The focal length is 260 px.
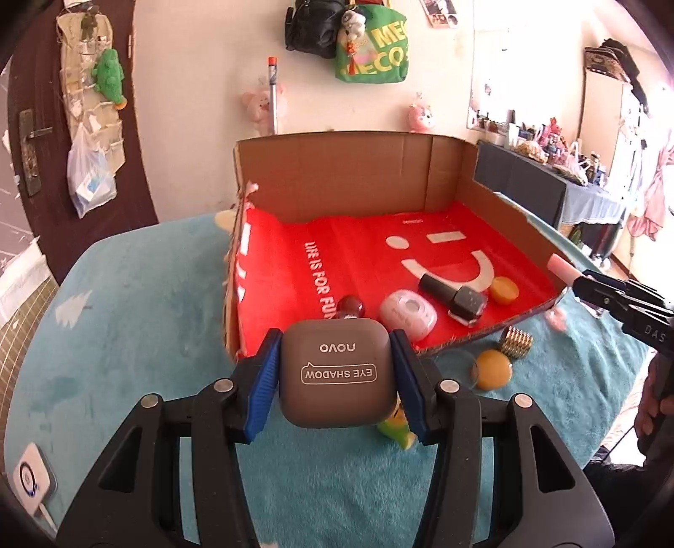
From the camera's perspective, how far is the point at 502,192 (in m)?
1.117

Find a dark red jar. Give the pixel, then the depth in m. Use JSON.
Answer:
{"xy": [351, 306], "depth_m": 0.223}

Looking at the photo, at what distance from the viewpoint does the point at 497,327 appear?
7.33 inches

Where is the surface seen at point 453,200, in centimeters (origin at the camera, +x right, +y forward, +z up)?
(21.3, 41.8, 12.2)

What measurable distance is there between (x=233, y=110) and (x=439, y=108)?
1.027m

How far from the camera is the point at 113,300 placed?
0.813 feet

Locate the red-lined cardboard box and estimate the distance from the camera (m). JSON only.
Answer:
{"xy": [337, 177], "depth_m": 0.352}

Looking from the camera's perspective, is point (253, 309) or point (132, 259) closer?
point (253, 309)

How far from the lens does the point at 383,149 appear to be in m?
0.340

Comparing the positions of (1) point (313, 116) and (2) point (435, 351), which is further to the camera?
(1) point (313, 116)

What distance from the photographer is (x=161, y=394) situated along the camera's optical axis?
0.167 metres

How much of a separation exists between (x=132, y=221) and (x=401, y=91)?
142.8cm

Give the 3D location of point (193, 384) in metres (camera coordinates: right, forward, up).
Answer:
(-0.119, 0.181, -0.097)

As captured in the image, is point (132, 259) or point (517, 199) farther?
point (517, 199)

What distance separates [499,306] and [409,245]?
0.147m

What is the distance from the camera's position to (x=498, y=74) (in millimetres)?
968

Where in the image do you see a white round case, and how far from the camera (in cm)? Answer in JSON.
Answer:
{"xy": [407, 314], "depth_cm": 21.5}

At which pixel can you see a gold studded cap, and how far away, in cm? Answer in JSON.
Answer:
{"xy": [517, 342], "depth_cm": 19.2}

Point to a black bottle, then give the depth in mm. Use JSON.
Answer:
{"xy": [453, 295], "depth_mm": 244}

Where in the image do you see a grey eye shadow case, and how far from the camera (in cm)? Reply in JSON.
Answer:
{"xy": [337, 373], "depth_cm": 9.4}

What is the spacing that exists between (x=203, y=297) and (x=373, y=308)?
185mm

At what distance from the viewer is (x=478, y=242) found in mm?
354

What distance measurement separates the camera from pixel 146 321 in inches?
9.02
